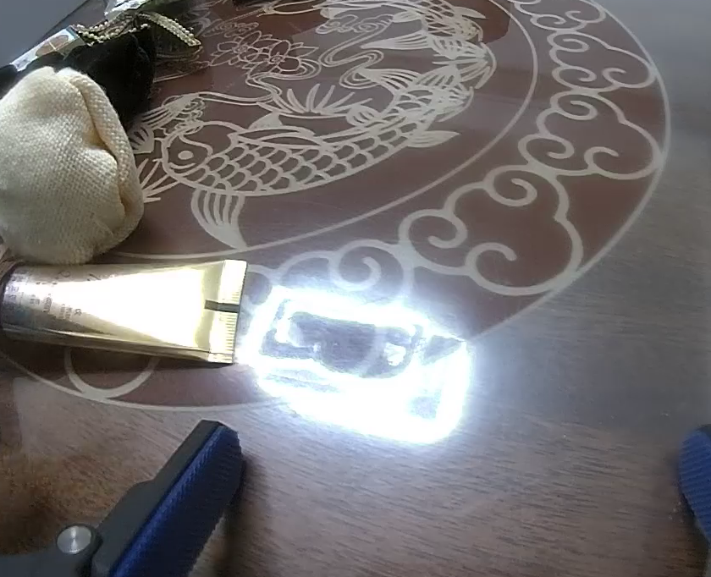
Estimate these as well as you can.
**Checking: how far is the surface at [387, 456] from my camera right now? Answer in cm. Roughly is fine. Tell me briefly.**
Somewhere near 11 cm.

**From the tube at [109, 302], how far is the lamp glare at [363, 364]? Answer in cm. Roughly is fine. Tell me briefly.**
8 cm

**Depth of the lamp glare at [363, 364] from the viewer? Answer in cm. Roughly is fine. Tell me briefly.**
Around 13 cm.

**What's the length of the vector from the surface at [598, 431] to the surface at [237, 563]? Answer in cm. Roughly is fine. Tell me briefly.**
Around 9 cm, point to point.

